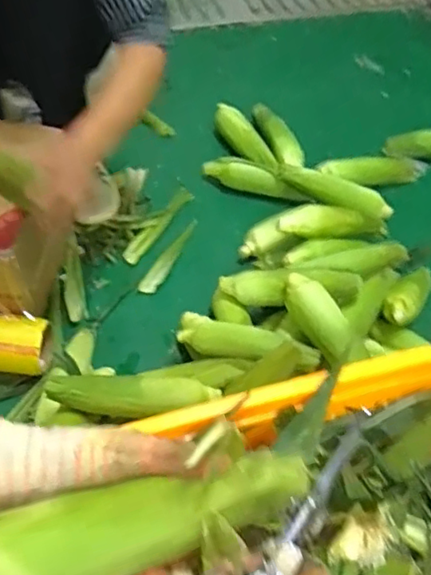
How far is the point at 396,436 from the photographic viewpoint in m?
0.682

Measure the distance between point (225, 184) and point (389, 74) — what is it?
0.640 m

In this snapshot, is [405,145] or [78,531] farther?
[405,145]

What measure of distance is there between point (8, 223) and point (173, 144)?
23.59 inches

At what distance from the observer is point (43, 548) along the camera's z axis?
11.50 inches

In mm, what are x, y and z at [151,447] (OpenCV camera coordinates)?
(-39, 97, 330)

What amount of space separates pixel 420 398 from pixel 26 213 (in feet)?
1.873

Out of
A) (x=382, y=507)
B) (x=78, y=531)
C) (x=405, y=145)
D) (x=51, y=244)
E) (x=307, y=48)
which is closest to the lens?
(x=78, y=531)

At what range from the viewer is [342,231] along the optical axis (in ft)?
3.541

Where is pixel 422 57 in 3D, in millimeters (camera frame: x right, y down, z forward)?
(516, -563, 1615)

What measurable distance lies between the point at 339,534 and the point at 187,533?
0.466ft

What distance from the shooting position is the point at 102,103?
0.908m

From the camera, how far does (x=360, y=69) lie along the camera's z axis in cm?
161.5

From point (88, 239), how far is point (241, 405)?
2.092 ft

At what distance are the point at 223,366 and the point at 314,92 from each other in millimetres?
1008

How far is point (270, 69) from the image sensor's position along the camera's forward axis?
1632mm

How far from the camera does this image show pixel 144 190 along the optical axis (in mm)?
1295

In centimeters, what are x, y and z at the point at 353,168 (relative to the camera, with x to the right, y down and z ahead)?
(28.4, -23.6, 128.5)

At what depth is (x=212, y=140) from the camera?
138.6 cm

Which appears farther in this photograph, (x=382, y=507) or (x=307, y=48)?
(x=307, y=48)

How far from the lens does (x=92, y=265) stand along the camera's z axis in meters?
1.082

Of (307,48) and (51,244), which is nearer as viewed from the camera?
(51,244)

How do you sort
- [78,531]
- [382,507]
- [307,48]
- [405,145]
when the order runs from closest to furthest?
[78,531]
[382,507]
[405,145]
[307,48]
